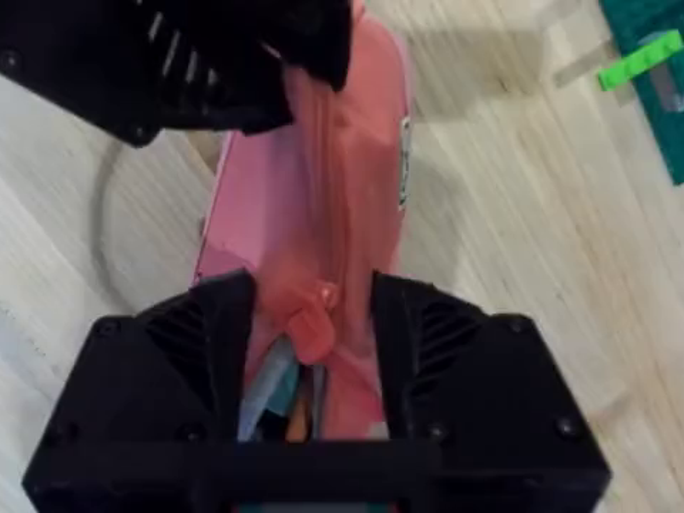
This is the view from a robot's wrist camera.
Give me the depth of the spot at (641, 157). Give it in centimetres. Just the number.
27.8

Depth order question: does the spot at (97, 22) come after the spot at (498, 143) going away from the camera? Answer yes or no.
No.

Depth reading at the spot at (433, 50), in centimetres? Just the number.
25.2

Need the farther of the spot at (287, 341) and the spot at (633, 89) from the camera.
spot at (633, 89)

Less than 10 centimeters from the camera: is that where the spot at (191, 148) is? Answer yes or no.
No.

